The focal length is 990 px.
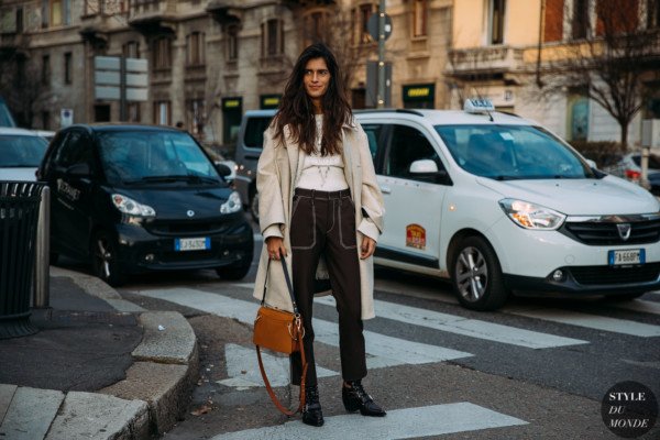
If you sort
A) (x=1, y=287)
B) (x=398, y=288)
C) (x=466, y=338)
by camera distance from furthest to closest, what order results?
(x=398, y=288) > (x=466, y=338) > (x=1, y=287)

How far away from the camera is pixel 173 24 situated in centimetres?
4925

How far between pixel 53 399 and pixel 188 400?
0.97 metres

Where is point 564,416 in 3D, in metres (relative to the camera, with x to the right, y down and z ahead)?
(1.28, 1.07, 5.42)

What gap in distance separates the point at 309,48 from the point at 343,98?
1.01ft

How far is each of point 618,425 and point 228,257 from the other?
19.2 feet

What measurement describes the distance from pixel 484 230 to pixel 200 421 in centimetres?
409

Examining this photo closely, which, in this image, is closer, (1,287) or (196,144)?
(1,287)

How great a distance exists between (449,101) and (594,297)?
26.2 meters

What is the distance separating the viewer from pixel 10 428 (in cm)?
443

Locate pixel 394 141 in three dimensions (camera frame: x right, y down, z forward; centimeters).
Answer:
(66, -81, 1027)

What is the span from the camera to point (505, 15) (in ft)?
113

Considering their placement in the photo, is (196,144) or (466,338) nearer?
(466,338)

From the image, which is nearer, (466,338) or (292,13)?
(466,338)

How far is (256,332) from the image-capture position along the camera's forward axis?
507 centimetres

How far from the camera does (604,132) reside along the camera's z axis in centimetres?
3181

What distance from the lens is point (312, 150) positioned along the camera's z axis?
510 cm

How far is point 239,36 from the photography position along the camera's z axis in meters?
45.5

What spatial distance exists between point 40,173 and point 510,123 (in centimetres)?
562

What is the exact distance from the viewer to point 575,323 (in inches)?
328

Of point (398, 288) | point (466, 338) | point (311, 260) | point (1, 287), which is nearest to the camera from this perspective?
point (311, 260)

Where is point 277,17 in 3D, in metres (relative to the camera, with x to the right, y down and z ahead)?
(-2.26, -8.76, 42.94)

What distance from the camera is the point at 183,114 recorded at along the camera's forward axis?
49188mm
